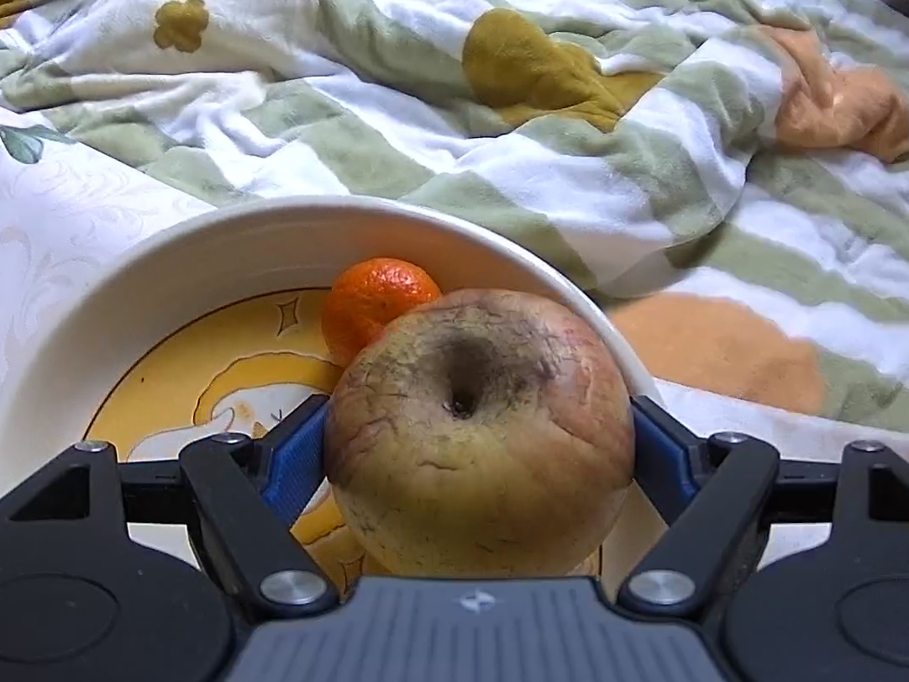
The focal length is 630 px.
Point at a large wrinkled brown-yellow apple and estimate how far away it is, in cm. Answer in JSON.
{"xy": [482, 429], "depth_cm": 10.7}
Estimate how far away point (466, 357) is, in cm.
11.7
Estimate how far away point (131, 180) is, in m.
0.254
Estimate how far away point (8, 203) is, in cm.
22.2
